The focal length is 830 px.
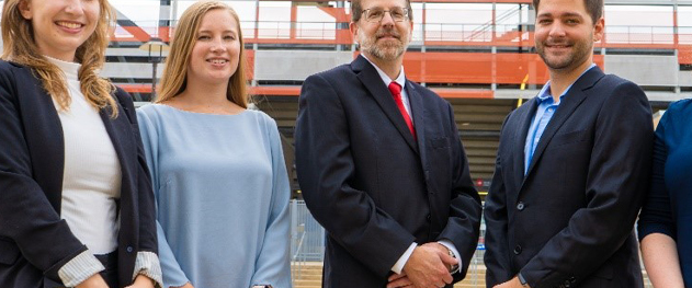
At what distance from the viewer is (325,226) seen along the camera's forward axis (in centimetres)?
305

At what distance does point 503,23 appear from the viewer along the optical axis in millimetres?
20619

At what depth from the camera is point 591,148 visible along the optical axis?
2871 mm

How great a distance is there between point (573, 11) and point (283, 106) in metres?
20.1

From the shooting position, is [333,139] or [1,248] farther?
[333,139]

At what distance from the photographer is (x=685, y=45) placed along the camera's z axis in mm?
20049

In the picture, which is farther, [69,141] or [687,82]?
[687,82]

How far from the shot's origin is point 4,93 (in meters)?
2.41

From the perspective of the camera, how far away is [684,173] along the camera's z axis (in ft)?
8.35

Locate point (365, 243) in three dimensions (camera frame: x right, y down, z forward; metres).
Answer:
(0.07, 0.35, 2.92)

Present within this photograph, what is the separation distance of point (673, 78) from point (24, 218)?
65.8 feet

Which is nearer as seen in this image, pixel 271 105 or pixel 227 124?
pixel 227 124

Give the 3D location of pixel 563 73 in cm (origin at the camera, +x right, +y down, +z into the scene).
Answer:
(81, -26, 306)

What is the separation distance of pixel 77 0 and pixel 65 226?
72 centimetres

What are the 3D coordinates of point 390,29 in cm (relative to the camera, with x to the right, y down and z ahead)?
(17, -45, 322)

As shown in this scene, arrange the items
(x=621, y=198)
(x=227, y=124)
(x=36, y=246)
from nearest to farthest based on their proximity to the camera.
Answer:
(x=36, y=246) < (x=621, y=198) < (x=227, y=124)

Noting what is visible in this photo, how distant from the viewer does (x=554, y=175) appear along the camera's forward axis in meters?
2.89

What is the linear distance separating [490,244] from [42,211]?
1603 mm

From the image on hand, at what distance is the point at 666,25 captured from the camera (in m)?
20.3

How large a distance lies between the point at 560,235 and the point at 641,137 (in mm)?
446

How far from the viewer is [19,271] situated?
2362 millimetres

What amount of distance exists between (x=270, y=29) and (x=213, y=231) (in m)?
18.4

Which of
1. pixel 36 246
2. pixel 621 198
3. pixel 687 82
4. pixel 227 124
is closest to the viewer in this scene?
pixel 36 246
